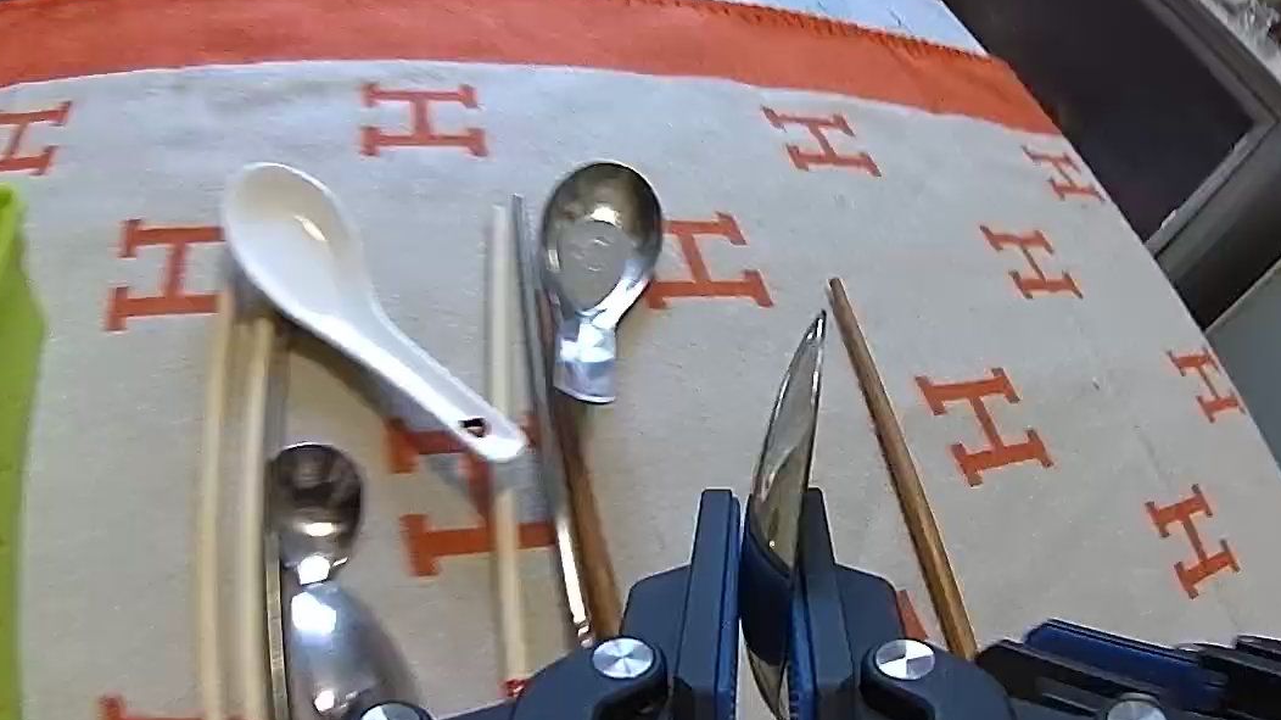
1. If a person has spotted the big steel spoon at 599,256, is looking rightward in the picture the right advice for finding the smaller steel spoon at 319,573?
No
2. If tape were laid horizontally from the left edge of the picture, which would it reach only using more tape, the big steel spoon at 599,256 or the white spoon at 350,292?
The big steel spoon
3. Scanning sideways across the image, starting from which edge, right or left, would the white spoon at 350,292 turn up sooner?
Left
